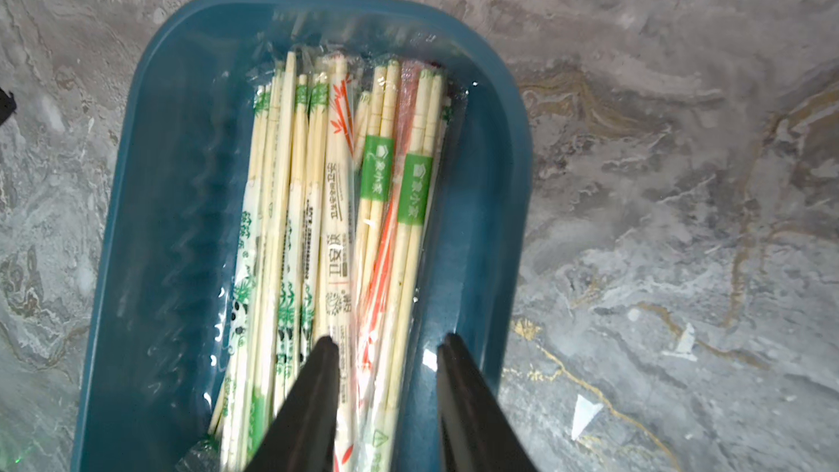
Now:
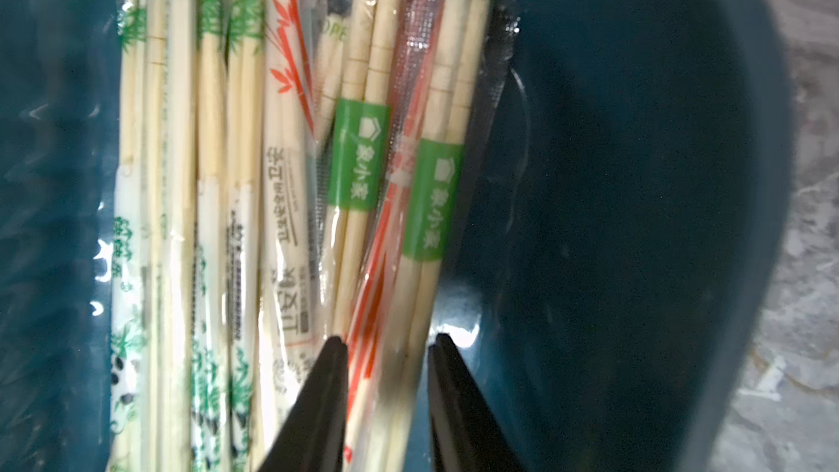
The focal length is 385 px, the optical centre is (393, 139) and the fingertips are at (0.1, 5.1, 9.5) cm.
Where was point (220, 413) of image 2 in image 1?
[296, 326]
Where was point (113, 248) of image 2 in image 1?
[240, 230]
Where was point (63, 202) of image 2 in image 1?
[215, 203]
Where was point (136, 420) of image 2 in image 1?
[244, 344]
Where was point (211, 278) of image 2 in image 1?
[294, 240]
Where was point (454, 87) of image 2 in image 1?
[425, 126]
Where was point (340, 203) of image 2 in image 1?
[366, 196]
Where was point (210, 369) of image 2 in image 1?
[290, 299]
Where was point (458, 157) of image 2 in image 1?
[427, 163]
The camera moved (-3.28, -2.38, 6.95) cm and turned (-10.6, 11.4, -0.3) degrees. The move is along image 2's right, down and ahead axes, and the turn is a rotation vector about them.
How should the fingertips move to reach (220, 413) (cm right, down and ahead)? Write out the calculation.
In image 1: (296, 326)
Lens distortion: small
With the camera's turn undone = (296, 326) rotated by (10.6, -11.4, 0.3) degrees = (218, 253)
Shift in y = 253 - 413 = -160 px
Pixels from centre = 253 - 139 = 114 px
Depth = (focal length * move down - pixels from centre * move ahead) / shift = (385 * (-2.38) - 114 * 6.95) / (-160) = (-916.3 - 792.3) / (-160) = -1708.6 / (-160) = 10.7 cm
Right of the camera ≈ -4.8 cm
Down from the camera ≈ 7.1 cm
Offset = (right, down, depth) - fingertips = (-4.8, 7.1, 10.7) - (0.1, 5.1, 9.5) = (-4.9, 2.0, 1.2) cm
Is that point where the fingertips would close? no
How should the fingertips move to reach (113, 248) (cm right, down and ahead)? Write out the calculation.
In image 1: (240, 230)
Lens distortion: small
With the camera's turn undone = (240, 230) rotated by (10.6, -11.4, 0.3) degrees = (148, 162)
Shift in y = 162 - 248 = -86 px
Pixels from centre = 162 - 139 = 23 px
Depth = (focal length * move down - pixels from centre * move ahead) / shift = (385 * (-2.38) - 23 * 6.95) / (-86) = (-916.3 - 159.85) / (-86) = -1076.15 / (-86) = 12.5 cm
Right of the camera ≈ -9.1 cm
Down from the camera ≈ 3.3 cm
Offset = (right, down, depth) - fingertips = (-9.1, 3.3, 12.5) - (0.1, 5.1, 9.5) = (-9.2, -1.8, 3.0) cm
Is that point where the fingertips would close? no
